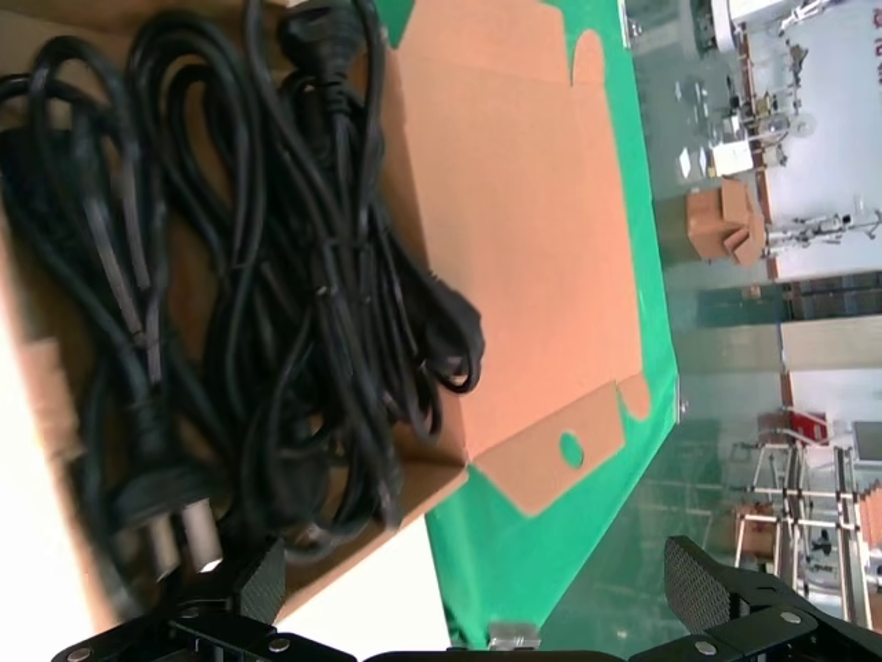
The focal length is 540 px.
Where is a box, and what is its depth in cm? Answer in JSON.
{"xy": [724, 221], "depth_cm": 342.8}
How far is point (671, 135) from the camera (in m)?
3.714
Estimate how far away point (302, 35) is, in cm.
20.8
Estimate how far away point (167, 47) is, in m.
0.202
